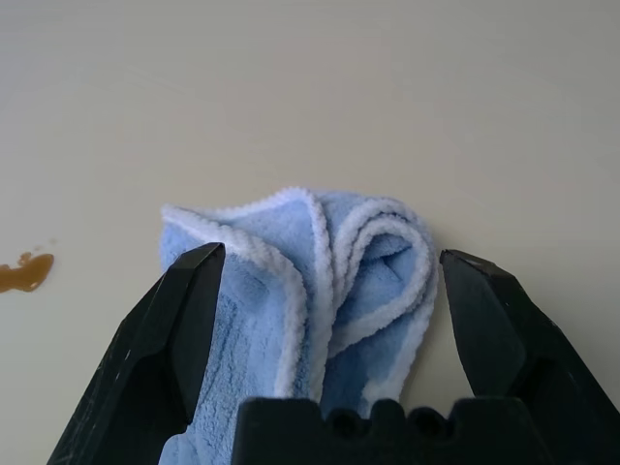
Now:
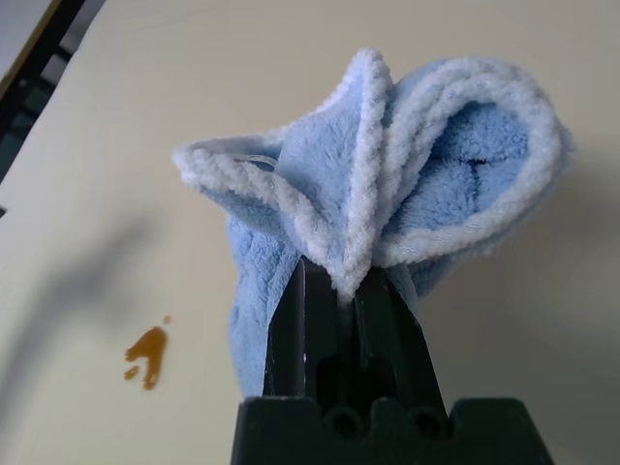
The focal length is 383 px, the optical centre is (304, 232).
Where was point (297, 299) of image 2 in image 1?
on the gripper
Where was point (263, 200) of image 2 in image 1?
moved
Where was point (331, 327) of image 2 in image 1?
on the gripper
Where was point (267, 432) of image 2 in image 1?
on the gripper
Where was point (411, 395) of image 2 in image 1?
on the gripper
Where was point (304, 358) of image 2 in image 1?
on the gripper
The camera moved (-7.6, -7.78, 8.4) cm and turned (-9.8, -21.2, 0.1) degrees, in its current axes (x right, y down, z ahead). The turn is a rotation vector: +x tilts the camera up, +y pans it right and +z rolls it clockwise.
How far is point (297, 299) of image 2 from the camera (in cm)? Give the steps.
In image 1: it moves with the camera, so can't triangulate
Depth ≈ 9.8 cm
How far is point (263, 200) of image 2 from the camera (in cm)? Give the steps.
In image 1: it moved, so can't triangulate
Depth ≈ 10.6 cm
